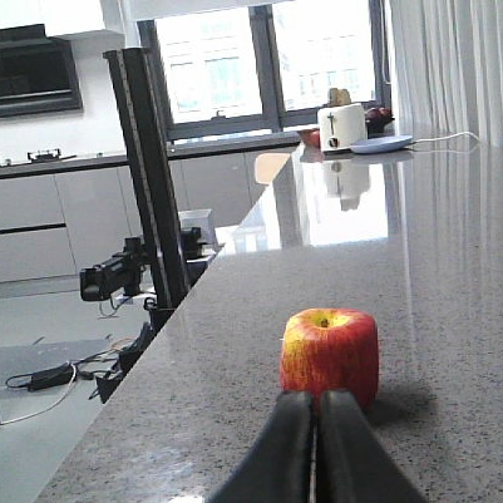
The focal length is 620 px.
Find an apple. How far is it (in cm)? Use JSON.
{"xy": [330, 348], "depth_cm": 37.4}
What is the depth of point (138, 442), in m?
0.41
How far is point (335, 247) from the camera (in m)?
0.88
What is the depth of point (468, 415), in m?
0.39
